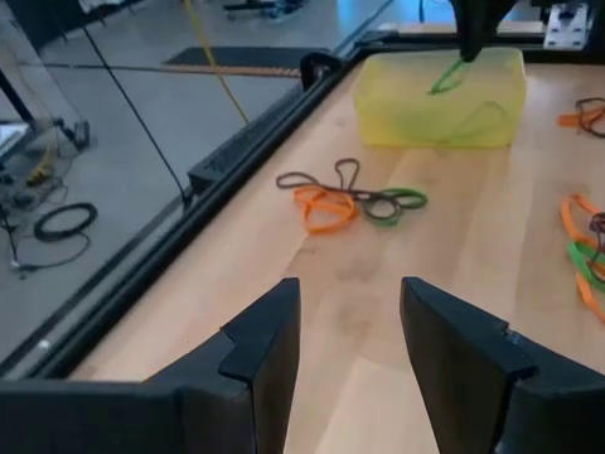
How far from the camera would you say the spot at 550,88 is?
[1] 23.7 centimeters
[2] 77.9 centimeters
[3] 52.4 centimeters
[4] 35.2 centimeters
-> [3]
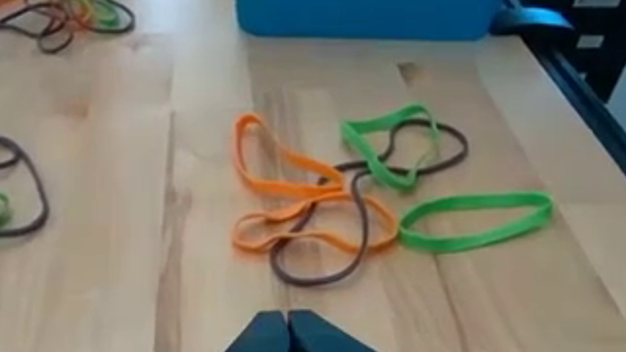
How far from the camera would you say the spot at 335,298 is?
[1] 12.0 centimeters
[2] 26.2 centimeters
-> [2]
